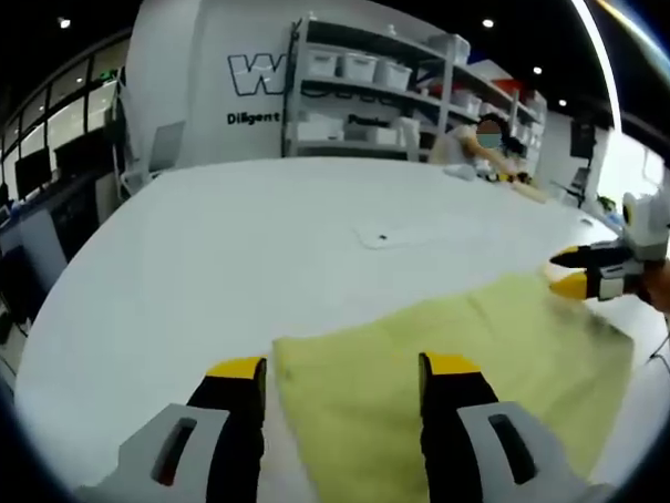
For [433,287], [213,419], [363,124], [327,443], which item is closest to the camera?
[213,419]

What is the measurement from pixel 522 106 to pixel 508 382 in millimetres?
4125

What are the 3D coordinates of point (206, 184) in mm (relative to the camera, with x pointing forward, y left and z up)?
(472, 298, 153)

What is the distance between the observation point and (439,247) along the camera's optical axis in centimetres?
28.6

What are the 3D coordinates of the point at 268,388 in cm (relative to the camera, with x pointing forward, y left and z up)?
(12.3, 4.1, -8.3)

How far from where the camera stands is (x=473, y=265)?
0.256 m

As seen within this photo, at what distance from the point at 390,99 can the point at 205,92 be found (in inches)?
80.01

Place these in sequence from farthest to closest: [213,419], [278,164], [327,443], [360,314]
[278,164]
[360,314]
[327,443]
[213,419]

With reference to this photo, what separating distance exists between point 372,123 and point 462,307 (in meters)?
2.707

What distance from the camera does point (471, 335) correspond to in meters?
0.155

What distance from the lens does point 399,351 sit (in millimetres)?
146

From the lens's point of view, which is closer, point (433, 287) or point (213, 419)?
point (213, 419)

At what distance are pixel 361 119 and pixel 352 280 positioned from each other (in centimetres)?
261.1

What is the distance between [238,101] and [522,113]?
4.239m

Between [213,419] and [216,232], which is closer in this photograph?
[213,419]

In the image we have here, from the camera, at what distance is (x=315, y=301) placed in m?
0.193

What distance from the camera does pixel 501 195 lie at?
0.646 meters

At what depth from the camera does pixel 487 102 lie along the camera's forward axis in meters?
2.615

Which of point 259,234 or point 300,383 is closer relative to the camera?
point 300,383

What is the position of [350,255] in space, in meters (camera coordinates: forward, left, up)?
(0.258, -0.017, -0.004)

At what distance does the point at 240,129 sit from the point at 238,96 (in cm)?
34.0

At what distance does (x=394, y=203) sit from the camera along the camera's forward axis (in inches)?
16.55

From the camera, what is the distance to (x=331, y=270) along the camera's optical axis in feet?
0.757
